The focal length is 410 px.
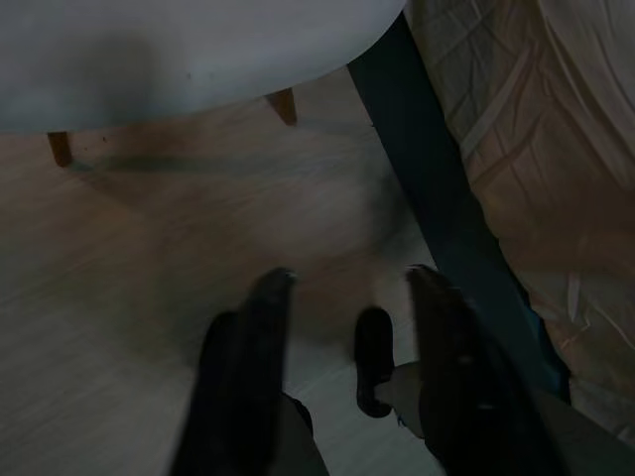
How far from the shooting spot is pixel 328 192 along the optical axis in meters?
0.711

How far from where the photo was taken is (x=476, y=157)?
51.3 cm

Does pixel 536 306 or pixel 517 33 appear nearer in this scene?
pixel 517 33

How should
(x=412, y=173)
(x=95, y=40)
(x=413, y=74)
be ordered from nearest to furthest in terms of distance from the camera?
(x=95, y=40), (x=413, y=74), (x=412, y=173)

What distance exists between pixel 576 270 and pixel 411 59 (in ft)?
1.121

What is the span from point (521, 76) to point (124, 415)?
71.8 cm

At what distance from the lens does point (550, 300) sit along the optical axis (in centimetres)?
53.5

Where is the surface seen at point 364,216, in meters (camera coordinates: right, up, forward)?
(0.084, 0.028, 0.729)

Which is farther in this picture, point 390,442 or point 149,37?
point 390,442

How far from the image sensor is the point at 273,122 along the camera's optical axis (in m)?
0.686

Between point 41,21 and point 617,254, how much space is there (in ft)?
1.752

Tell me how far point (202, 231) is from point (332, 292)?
246 millimetres

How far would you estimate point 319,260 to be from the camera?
70.5 cm

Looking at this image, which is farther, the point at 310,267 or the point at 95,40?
the point at 310,267

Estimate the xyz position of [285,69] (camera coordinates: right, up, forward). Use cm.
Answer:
(-2.5, 12.3, 30.4)

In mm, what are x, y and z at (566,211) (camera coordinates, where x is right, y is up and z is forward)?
(274, 22, 439)

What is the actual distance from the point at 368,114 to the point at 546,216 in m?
0.375

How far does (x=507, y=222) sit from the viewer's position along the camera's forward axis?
50.8 cm

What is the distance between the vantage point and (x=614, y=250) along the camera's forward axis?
1.353 ft

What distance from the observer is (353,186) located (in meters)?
0.723

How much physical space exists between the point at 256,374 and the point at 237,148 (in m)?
0.633

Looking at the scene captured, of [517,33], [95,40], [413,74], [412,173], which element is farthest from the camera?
[412,173]

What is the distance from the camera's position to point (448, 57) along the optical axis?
480 mm
